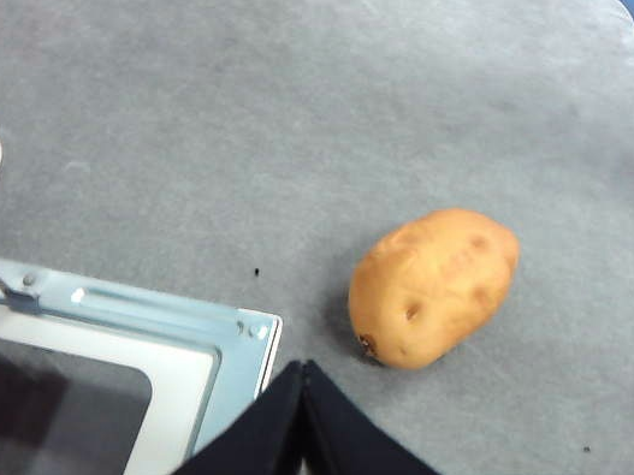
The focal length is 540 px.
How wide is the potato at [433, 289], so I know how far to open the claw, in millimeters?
It's about 60 millimeters across.
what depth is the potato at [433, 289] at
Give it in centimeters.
That's 24.0 centimeters.
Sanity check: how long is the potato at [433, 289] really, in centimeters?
Looks like 9.0 centimeters.
